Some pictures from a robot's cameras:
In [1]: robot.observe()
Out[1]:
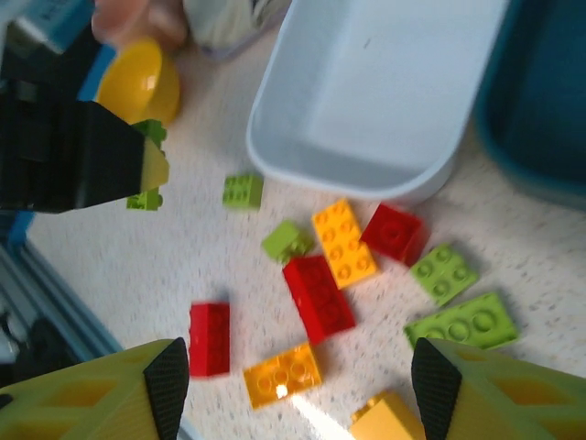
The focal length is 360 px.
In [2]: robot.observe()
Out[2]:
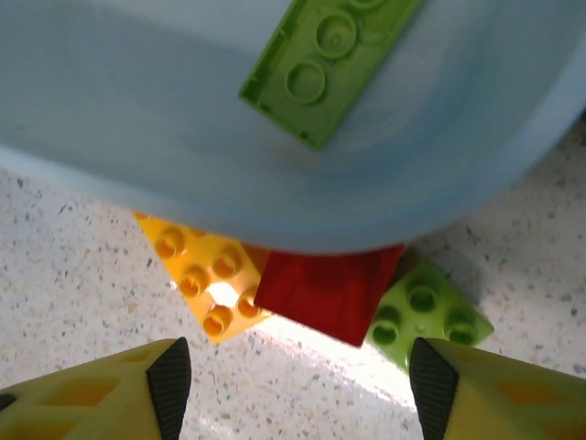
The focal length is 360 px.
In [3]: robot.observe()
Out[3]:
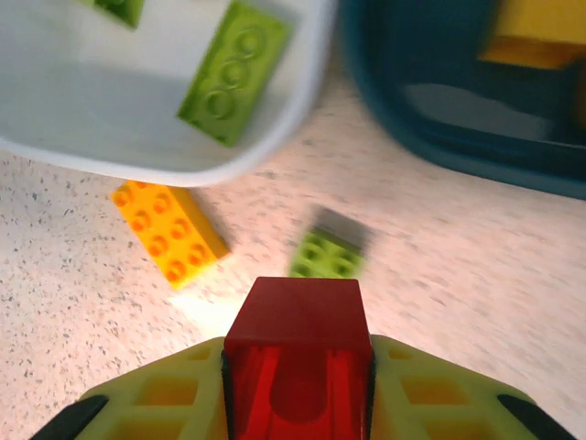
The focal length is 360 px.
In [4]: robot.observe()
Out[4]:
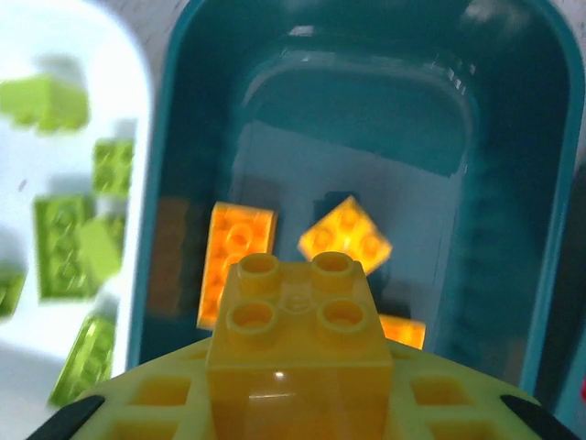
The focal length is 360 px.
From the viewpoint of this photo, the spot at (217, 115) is 192 mm away.
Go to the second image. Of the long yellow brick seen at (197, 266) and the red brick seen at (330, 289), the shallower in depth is the red brick.
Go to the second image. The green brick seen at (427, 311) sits 110 mm from the camera.
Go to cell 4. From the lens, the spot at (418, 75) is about 194 mm away.
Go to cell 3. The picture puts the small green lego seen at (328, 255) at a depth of 172 mm.
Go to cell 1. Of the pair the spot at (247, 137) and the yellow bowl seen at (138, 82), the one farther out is the yellow bowl seen at (138, 82).
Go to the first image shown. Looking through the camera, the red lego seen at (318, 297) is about 266 mm away.
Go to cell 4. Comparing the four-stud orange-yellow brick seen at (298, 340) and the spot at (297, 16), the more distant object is the spot at (297, 16).
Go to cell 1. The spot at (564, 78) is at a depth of 245 mm.
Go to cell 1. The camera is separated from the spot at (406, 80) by 302 mm.
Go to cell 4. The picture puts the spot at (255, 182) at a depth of 210 mm.
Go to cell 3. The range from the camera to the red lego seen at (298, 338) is 78 mm.
